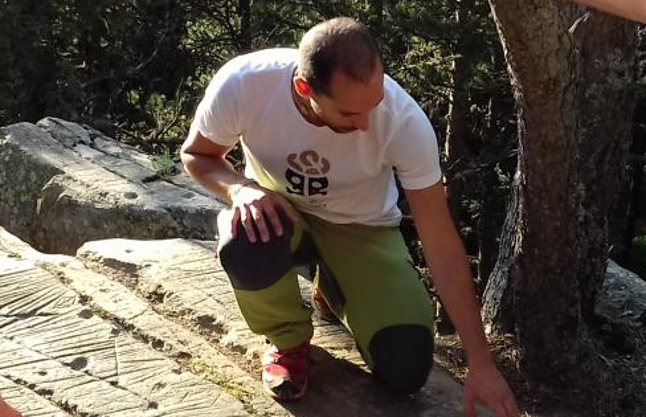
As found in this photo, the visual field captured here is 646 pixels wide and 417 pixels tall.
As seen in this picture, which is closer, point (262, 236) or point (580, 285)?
point (262, 236)

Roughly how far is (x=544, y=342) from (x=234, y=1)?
4652 millimetres

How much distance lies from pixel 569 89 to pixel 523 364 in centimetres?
101

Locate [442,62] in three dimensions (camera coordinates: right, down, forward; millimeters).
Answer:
(709, -859, 7300)

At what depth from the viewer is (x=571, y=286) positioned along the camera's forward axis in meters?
4.09

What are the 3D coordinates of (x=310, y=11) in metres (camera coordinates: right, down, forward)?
(-0.08, -1.19, 7.43)

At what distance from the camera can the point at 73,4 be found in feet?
25.9

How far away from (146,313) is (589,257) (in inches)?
61.3

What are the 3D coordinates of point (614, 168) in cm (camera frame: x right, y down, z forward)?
(105, -14, 443)

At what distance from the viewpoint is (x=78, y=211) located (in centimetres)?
510

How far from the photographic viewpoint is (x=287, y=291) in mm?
3615

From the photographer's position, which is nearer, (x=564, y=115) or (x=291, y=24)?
(x=564, y=115)

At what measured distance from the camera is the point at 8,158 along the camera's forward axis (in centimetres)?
536

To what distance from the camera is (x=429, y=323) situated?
144 inches

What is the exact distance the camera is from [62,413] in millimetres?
3415

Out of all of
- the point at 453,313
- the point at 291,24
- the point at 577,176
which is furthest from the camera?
the point at 291,24

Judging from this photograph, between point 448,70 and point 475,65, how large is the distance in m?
0.19

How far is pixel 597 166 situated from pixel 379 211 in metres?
1.00

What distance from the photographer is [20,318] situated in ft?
12.8

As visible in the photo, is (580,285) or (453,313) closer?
(453,313)

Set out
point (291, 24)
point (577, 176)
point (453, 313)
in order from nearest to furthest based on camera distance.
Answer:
point (453, 313), point (577, 176), point (291, 24)

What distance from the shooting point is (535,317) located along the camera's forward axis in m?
4.12

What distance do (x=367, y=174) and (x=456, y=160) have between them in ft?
13.0
